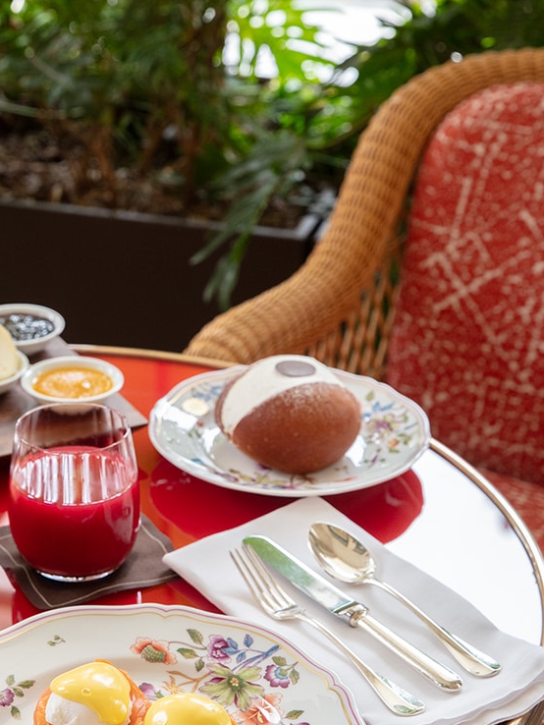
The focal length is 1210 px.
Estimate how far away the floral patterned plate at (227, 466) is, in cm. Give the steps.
Edge pixels: (148, 425), (429, 441)
Actual span parallel to the image plane: about 30.9 cm
Span in the image = sqrt((429 - 148)^2 + (441 - 425)^2) = 281 px
Distance = focal length * actual span / span in the image = 1210 * 30.9 / 281 = 133.1 cm
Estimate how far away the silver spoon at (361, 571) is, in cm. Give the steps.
Edge pixels: (310, 525), (488, 677)
Actual span parallel to the image plane: about 21.5 cm
Span in the image = sqrt((488 - 310)^2 + (677 - 525)^2) = 234 px
Distance = focal length * actual span / span in the image = 1210 * 21.5 / 234 = 111.2 cm
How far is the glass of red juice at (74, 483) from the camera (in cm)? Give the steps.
Edge pixels: (75, 405), (74, 581)
Actual span parallel to the image plane: about 15.4 cm
Span in the image = sqrt((75 - 74)^2 + (581 - 405)^2) = 176 px
Distance = focal length * actual span / span in the image = 1210 * 15.4 / 176 = 105.9 cm
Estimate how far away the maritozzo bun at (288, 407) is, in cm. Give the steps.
Edge pixels: (215, 415), (361, 415)
Actual span parallel to the image plane: about 15.2 cm
Span in the image = 361 - 215 = 146 px
Distance = focal length * actual span / span in the image = 1210 * 15.2 / 146 = 126.0 cm
